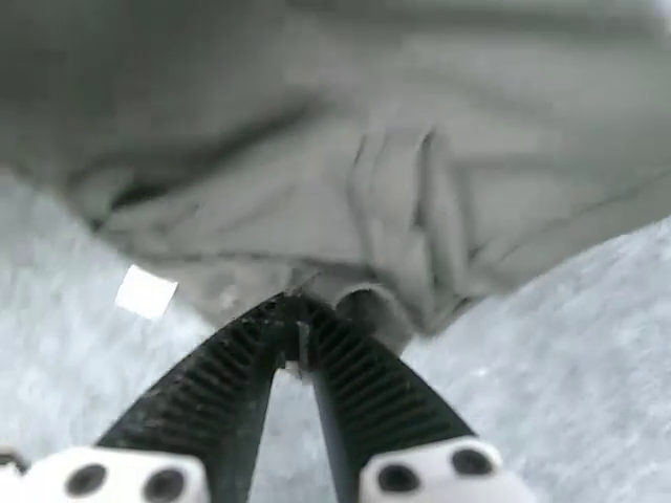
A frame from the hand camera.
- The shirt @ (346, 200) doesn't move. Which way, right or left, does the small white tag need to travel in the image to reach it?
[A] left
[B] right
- [B]
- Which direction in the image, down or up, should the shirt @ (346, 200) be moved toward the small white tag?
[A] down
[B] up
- [A]
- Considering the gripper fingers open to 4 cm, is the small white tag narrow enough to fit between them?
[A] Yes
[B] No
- [A]
